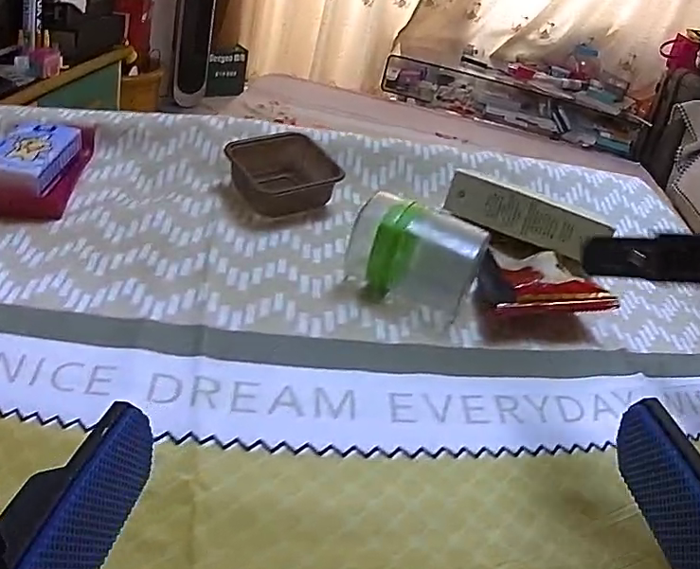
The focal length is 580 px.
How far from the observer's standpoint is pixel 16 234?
1.041ft

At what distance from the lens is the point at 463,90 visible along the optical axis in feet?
8.29

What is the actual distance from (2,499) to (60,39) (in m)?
1.90

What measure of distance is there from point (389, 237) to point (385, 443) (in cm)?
11.7

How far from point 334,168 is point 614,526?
0.951 ft

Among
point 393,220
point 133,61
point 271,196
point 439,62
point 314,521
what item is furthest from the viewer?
point 439,62

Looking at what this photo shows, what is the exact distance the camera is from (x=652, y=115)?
8.060 feet

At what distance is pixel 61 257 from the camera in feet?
1.01

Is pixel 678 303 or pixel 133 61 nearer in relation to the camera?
pixel 678 303

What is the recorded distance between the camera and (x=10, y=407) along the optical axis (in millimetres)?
221

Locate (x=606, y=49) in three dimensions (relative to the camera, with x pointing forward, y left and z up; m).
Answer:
(2.550, -1.283, 1.169)

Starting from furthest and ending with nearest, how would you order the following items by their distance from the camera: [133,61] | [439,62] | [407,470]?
[439,62] > [133,61] > [407,470]

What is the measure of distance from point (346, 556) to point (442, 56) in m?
2.79

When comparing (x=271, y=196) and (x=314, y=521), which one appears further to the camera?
(x=271, y=196)

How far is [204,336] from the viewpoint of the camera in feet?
0.93

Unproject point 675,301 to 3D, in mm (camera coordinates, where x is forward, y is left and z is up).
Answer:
(394, -247, -16)

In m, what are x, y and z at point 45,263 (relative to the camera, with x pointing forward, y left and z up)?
(0.303, 0.175, 0.010)

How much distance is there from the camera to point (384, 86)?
256.8cm

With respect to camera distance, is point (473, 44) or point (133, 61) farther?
point (473, 44)

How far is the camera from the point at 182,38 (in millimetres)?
2209

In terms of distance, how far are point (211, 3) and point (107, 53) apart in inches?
21.86

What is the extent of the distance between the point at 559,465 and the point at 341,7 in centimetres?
278.3

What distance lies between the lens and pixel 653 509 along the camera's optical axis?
0.09m
